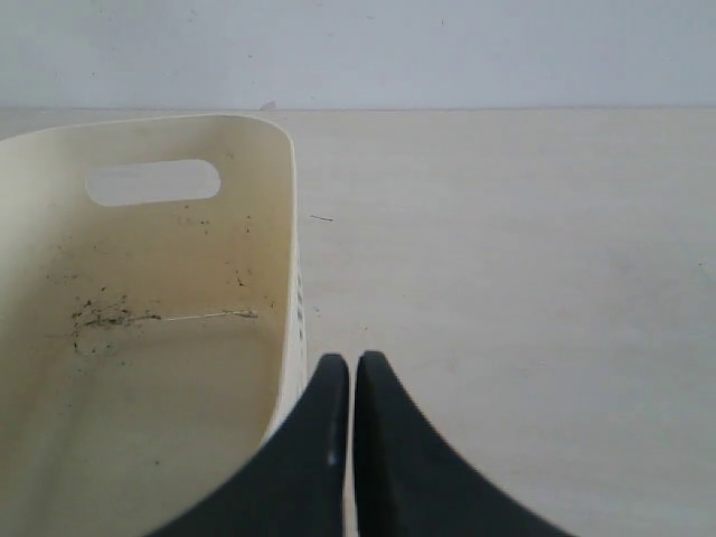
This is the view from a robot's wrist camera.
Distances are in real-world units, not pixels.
Q: Tell me the distance between point (93, 114) and point (502, 486).
A: I get 24.8 inches.
Q: what is distance of point (93, 114) to the camera
A: I'd estimate 26.8 inches.
Q: Of point (200, 289) and point (319, 166), which lies nearer to the camera?
A: It's point (200, 289).
